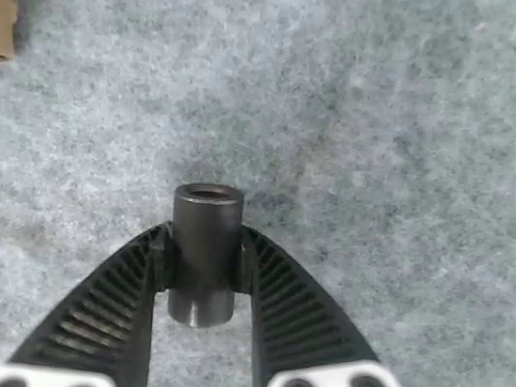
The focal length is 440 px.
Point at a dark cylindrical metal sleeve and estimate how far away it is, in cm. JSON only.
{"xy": [207, 208], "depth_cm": 11.2}
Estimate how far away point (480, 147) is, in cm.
12.6
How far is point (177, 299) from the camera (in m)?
0.117
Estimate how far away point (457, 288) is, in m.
0.133
